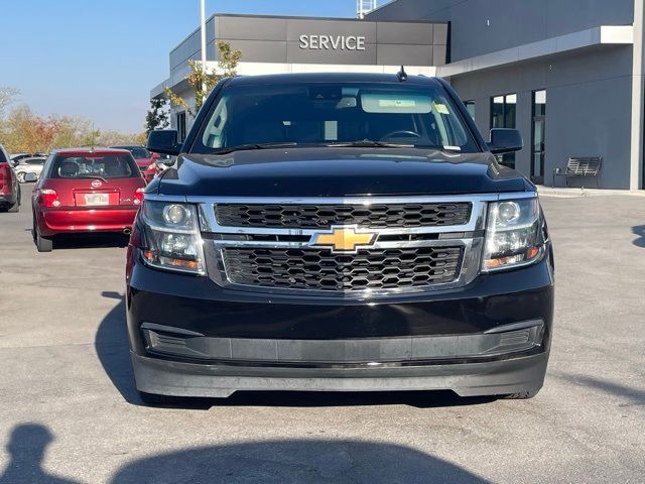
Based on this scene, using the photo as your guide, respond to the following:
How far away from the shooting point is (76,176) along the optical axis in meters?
12.7

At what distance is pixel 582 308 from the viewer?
811cm

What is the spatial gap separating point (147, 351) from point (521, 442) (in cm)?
193

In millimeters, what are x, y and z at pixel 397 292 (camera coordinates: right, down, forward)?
(364, 247, 4176)

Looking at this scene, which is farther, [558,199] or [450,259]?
[558,199]

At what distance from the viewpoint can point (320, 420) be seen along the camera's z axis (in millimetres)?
4645

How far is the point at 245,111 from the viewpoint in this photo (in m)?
6.09

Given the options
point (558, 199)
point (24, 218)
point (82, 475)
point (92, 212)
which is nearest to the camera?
point (82, 475)

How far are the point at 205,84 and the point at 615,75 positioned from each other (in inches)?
538

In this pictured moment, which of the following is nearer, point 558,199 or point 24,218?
point 24,218

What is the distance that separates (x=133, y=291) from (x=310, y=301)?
0.92 metres

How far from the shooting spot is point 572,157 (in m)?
27.1

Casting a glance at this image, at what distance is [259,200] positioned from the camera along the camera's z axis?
4219mm

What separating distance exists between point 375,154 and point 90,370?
8.03 ft

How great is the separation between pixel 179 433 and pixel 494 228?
1.92 metres

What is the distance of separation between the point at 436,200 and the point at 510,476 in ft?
4.39

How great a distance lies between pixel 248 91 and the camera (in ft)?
20.6

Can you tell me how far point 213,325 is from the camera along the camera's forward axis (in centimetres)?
414

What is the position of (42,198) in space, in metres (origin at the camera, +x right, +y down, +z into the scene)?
(-4.03, -0.63, 12.42)

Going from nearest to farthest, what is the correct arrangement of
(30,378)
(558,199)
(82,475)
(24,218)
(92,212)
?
(82,475) < (30,378) < (92,212) < (24,218) < (558,199)

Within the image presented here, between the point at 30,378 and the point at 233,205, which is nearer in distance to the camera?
the point at 233,205

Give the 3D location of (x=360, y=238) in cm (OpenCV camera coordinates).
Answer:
(18, -2, 416)

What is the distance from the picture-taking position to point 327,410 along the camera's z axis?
4812 millimetres
